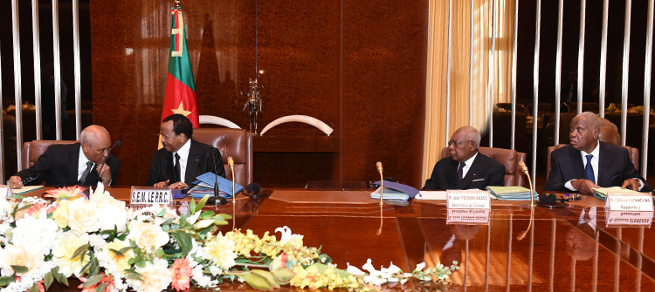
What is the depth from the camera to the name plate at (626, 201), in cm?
262.3
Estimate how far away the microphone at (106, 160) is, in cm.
370.5
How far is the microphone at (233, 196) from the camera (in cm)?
277.2
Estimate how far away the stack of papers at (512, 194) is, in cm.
302.7
